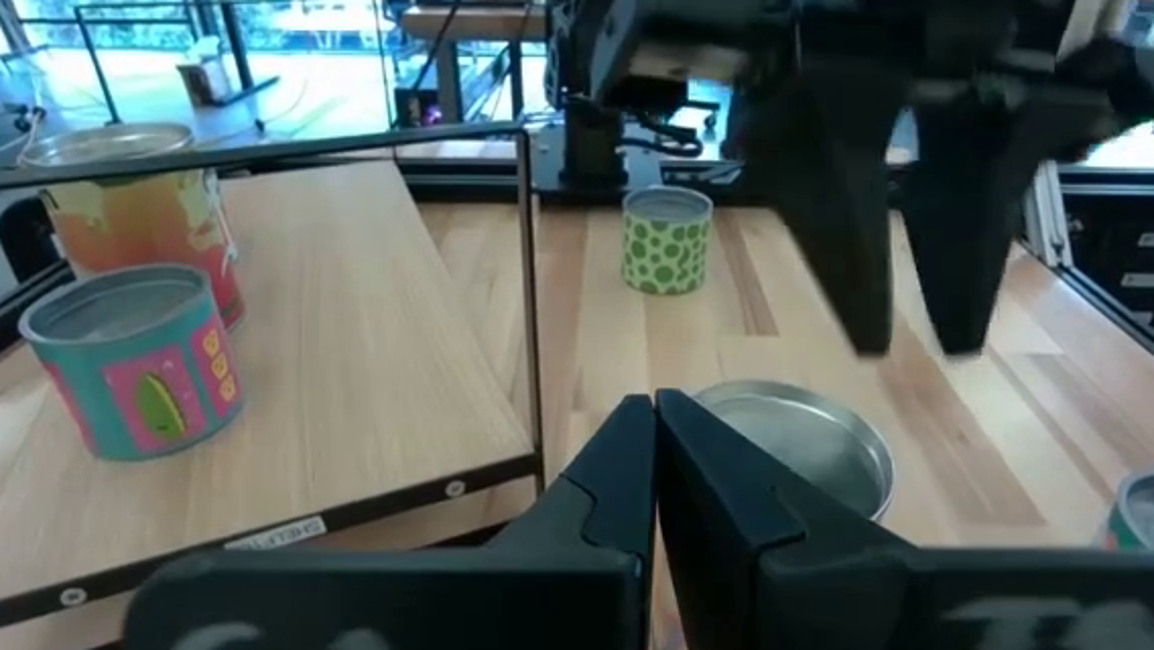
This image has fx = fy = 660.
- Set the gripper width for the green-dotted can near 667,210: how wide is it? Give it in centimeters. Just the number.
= 5.8
